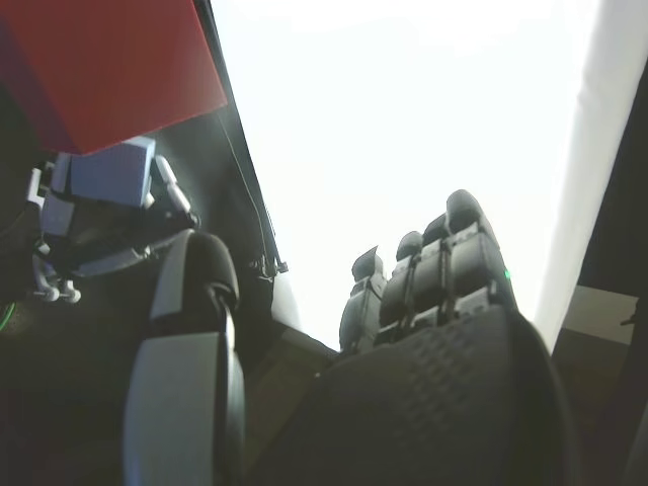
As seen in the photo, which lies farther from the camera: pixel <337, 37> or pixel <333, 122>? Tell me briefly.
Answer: Pixel <333, 122>, I'd say.
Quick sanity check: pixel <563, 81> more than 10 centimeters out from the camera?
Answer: Yes.
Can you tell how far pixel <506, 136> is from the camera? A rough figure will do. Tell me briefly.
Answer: Pixel <506, 136> sits about 31 centimeters away.
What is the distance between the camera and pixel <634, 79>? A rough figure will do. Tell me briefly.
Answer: 24 centimeters, roughly.
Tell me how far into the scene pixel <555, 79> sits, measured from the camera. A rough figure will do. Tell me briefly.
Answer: It's roughly 27 centimeters from the lens.
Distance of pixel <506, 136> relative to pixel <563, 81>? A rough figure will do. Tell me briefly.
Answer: About 6 centimeters apart.
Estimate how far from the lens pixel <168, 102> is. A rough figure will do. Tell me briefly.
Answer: Pixel <168, 102> sits about 18 centimeters away.
